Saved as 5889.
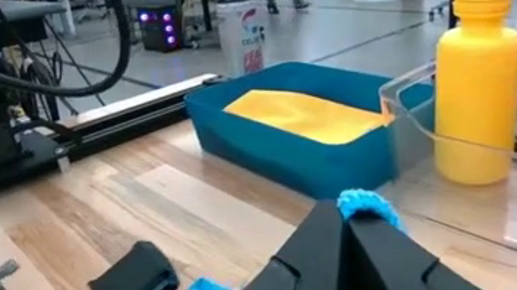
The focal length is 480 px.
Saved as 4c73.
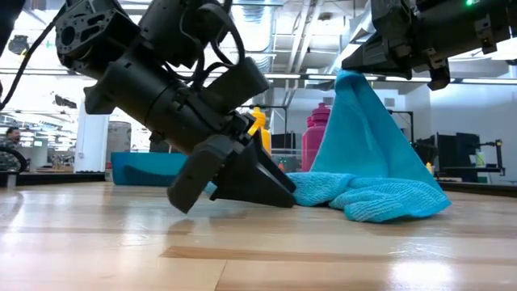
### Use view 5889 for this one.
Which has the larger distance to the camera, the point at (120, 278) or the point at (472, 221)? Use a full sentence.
Of the point at (120, 278) and the point at (472, 221), the one sitting further away is the point at (472, 221).

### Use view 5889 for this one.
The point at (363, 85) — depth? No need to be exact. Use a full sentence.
The distance from the camera to the point at (363, 85) is 59 cm.

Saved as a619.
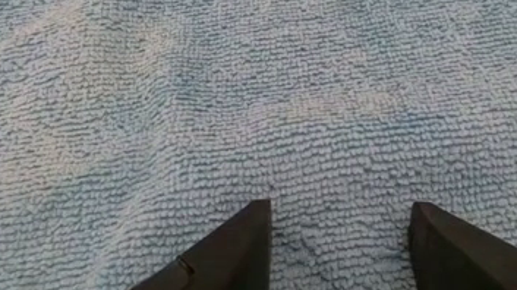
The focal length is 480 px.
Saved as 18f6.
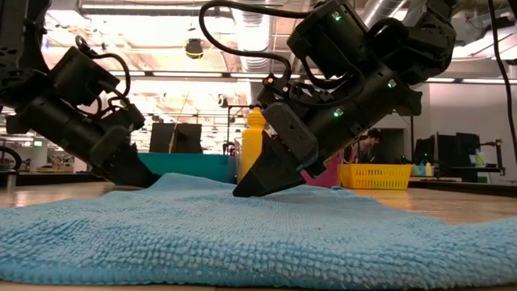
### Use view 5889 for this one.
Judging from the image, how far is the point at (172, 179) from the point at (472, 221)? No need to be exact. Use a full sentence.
Measured in 3D, the distance from the point at (172, 179) to the point at (472, 221) is 31 cm.

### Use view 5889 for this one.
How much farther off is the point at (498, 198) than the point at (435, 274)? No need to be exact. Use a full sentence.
Along the viewing axis, the point at (498, 198) lies beyond the point at (435, 274) by 28 cm.

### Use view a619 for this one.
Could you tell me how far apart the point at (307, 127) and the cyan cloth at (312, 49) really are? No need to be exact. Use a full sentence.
The Euclidean distance from the point at (307, 127) to the cyan cloth at (312, 49) measures 3 cm.

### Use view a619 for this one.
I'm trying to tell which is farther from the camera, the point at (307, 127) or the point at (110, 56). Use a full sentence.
Of the pair the point at (307, 127) and the point at (110, 56), the one farther out is the point at (110, 56).

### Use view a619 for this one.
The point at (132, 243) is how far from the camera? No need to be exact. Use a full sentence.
The range from the camera to the point at (132, 243) is 11 cm.

